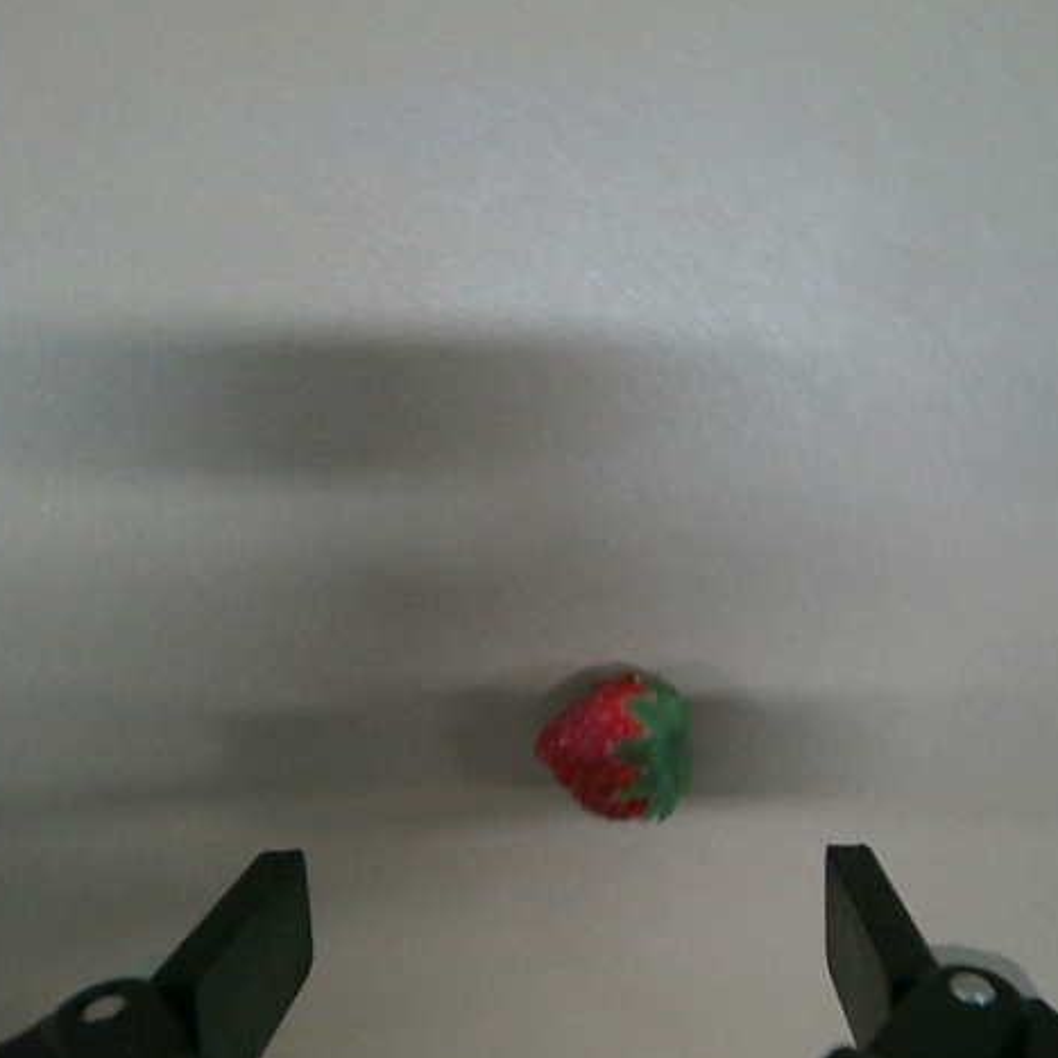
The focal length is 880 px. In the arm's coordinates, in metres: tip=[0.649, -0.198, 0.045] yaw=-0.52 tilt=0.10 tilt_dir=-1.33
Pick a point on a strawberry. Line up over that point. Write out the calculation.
Strawberry: at (617, 748)
Where the gripper would land: (566, 784)
Error right in the picture ~ 0.012 m
Error up in the picture ~ 0.010 m
Picture right, in the arm's axes = (cos(yaw), sin(yaw)) = (cos(-0.52), sin(-0.52)) = (0.868, -0.497)
Picture up, in the arm's axes = (-sin(yaw), cos(yaw)) = (0.497, 0.868)
Move = error right * picture right + error up * picture up = 0.012 * (0.868, -0.497) + 0.010 * (0.497, 0.868) = (0.015, 0.003) m
Target = tip + move = (0.649, -0.198) + (0.015, 0.003) = (0.664, -0.195) m
Length of the move = sqrt(0.015**2 + 0.003**2) = 0.015 m
Lined up before the move (within 0.02 m)? 0.015 < 0.02, so yes
